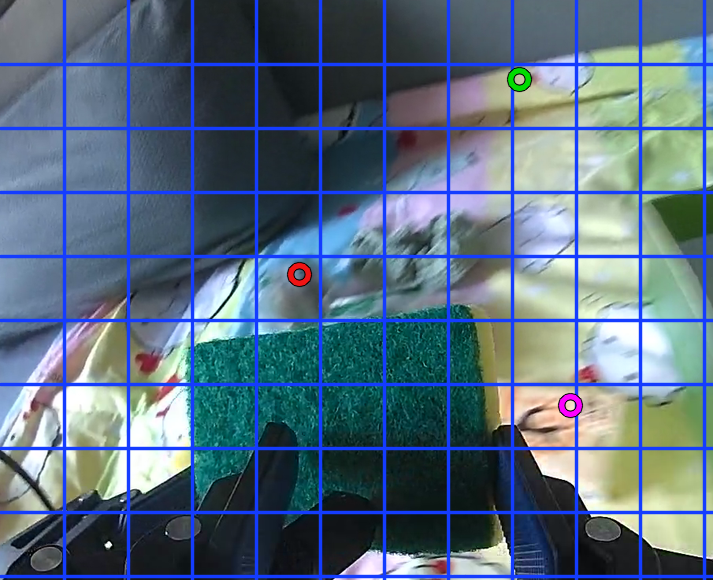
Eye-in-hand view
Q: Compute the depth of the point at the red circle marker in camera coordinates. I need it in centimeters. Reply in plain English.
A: I'd say 35.1 cm.
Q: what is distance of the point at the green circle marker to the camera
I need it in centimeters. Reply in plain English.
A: The camera is 50.0 cm from the point at the green circle marker.
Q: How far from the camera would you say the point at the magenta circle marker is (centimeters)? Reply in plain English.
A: 21.4 cm.
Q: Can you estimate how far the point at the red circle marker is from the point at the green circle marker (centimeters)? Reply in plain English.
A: My estimate is 35.6 cm.
